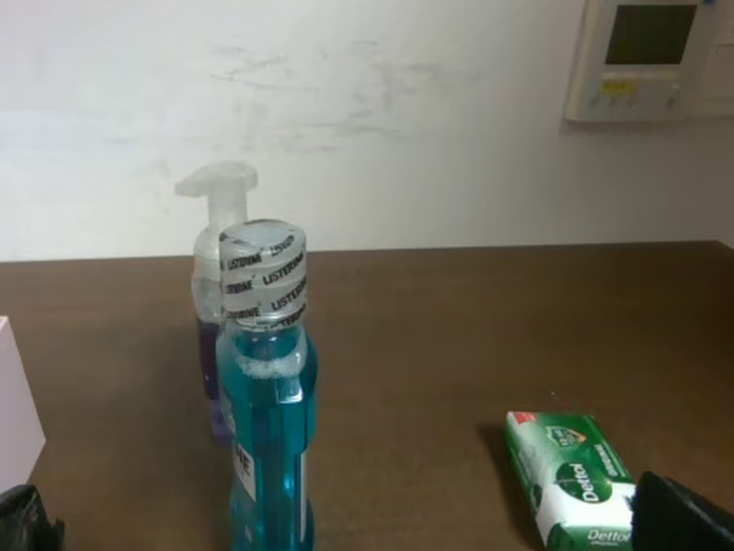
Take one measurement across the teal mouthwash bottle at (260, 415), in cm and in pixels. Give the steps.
True size ≈ 3.4 cm
Opposite edges: (225, 419), (314, 411)
Size in pixels = √((314 − 225)² + (419 − 411)²) = 89 px
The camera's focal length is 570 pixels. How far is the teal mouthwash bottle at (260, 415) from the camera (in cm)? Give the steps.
Depth = focal length × true size ÷ size in pixels = 570 × 3.4 ÷ 89 = 21.8 cm
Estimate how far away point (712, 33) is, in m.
0.573
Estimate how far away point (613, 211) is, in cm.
66.5
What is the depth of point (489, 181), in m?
0.628
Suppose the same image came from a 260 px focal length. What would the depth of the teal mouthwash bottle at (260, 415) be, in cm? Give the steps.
Depth = focal length × true size ÷ size in pixels = 260 × 3.4 ÷ 89 = 9.9 cm
